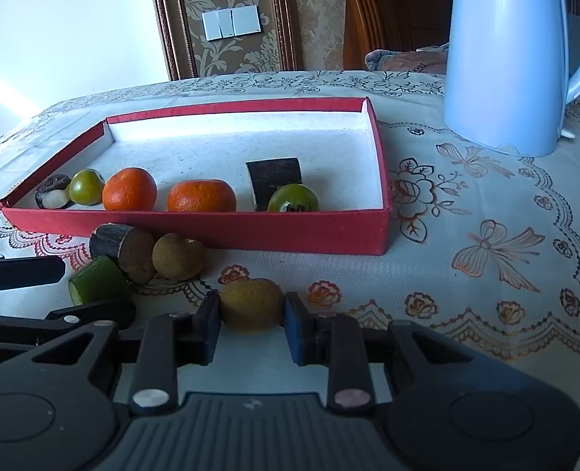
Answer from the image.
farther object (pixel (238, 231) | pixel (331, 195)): pixel (331, 195)
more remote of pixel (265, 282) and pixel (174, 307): pixel (174, 307)
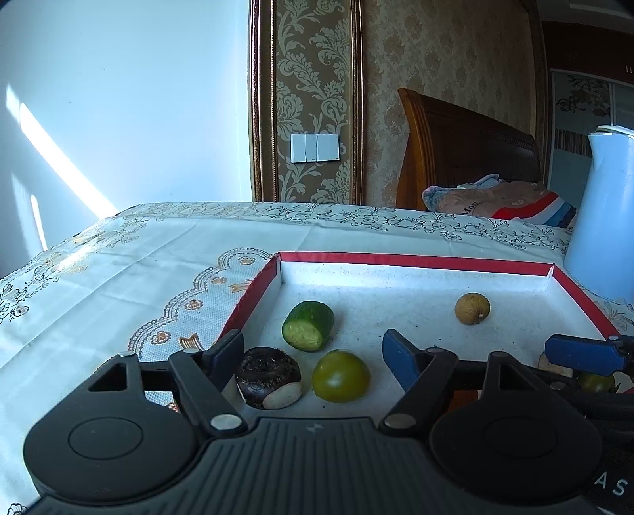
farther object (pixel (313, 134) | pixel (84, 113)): pixel (313, 134)
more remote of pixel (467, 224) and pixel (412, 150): pixel (412, 150)
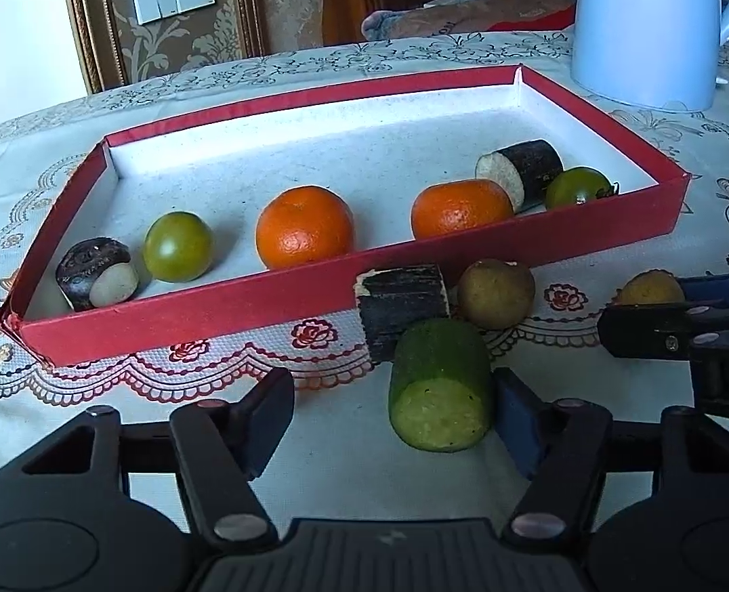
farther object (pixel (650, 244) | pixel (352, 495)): pixel (650, 244)
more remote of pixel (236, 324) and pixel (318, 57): pixel (318, 57)
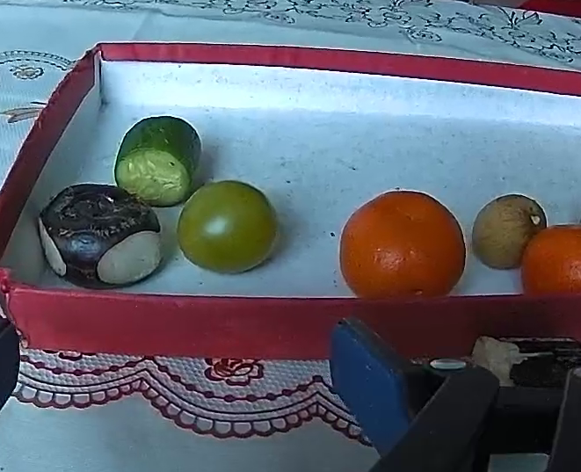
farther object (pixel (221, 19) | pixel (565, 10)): pixel (565, 10)
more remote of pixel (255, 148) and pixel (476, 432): pixel (255, 148)
